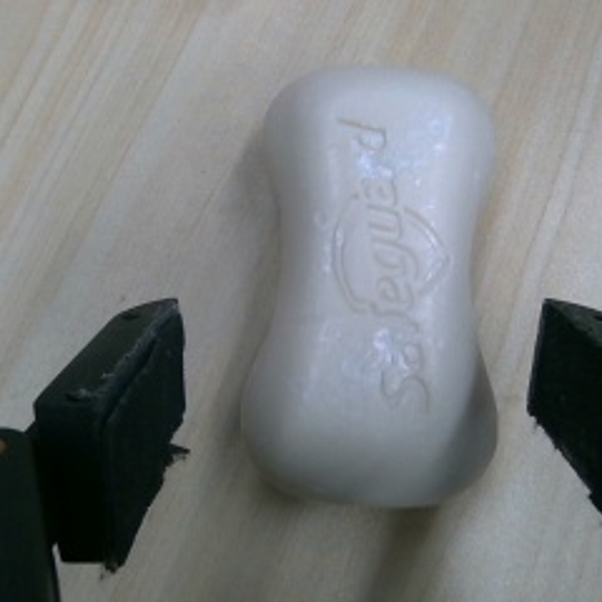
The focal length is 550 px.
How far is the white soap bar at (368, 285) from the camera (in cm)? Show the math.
Actual size ≈ 8.9 cm
Edges: (368, 68), (368, 505)
Apparent size = 505 - 68 = 437 px
Depth = focal length * actual size / apparent size = 550 * 8.9 / 437 = 11.2 cm
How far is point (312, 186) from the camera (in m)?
0.110
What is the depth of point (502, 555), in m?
0.126
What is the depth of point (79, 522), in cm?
6.8
